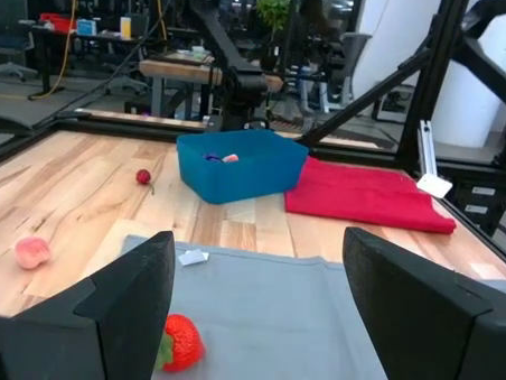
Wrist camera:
Q: To get to the strawberry at <181, 344>, does the small white tag at <190, 256> need to travel up or down in the frame? Format: JSON
A: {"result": "down"}
Q: If the gripper stays put, does the small white tag at <190, 256> need to shift left to align with it? Format: JSON
A: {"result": false}
Q: Does shifting the gripper rightward move it away from the strawberry at <181, 344>? Format: JSON
A: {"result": true}
Q: Camera-relative depth: does the small white tag at <190, 256> move closer or farther to get to the strawberry at <181, 344>? Format: JSON
A: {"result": "closer"}
